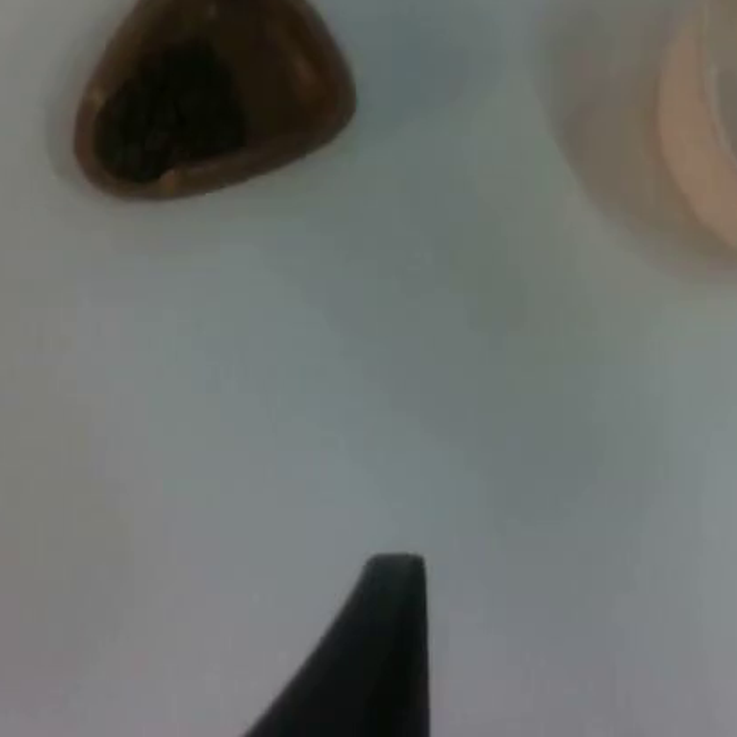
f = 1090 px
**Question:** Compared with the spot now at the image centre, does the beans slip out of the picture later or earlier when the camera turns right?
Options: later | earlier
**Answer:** earlier

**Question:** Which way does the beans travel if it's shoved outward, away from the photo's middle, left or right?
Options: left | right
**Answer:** left

